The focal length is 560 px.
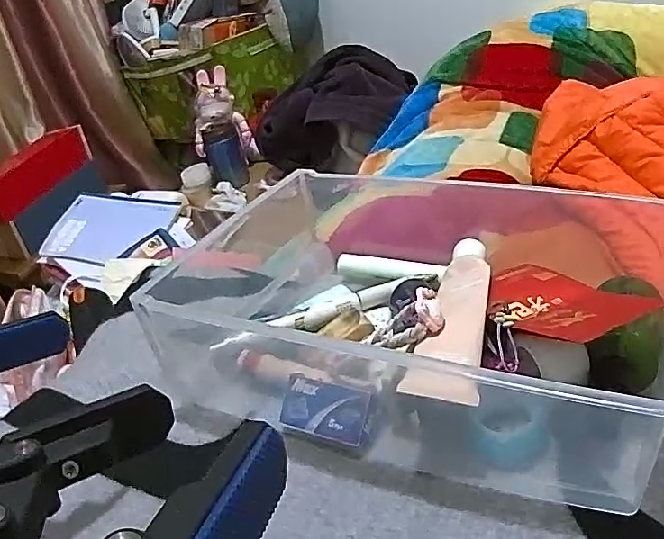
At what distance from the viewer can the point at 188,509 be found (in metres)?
0.09

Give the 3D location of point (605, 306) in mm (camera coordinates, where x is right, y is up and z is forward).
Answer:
(119, -16, 223)

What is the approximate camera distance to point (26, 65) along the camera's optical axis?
1.60 m

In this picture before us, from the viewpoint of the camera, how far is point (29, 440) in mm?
122

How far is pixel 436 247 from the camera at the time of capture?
0.35 meters

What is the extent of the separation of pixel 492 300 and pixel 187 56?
1.76 metres

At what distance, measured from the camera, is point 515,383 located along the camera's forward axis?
17.7cm

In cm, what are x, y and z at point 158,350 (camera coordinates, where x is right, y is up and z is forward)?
(-9.7, -4.3, 29.4)

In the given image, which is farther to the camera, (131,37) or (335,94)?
(131,37)

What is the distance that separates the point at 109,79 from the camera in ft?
6.05

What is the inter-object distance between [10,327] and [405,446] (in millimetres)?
181

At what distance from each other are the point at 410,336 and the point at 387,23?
1.81 m

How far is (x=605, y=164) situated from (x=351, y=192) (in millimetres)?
328

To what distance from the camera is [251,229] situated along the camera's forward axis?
0.35 meters

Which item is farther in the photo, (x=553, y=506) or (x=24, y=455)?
(x=553, y=506)

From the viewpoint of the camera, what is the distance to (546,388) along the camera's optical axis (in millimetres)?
171

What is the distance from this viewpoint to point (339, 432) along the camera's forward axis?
0.25 meters

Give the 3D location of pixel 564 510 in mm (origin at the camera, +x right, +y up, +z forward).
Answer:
(93, -102, 202)

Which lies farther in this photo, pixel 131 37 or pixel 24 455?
pixel 131 37

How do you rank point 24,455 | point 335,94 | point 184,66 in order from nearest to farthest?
point 24,455 < point 335,94 < point 184,66

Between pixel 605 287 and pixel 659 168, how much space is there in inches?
12.13

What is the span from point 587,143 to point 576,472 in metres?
0.47

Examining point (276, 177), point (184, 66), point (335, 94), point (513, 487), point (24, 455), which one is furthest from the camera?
point (184, 66)
